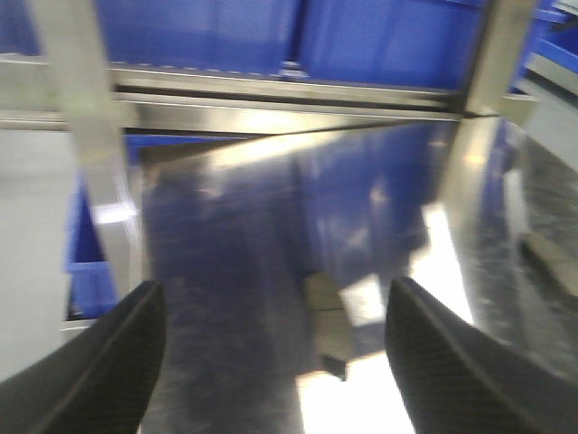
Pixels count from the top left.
> Which one's nearer, pixel <356, 115> or pixel <234, 263>?
Pixel <234, 263>
> Estimate the distance that separates pixel <425, 369> and pixel <356, 115>. Give it in inches.
25.3 inches
> I'm wondering how far pixel <46, 344> is from pixel <234, 263>. Give it in inches.
38.6 inches
> Find the distance between pixel <425, 369> and the camera. Give it in inches.
3.7 inches
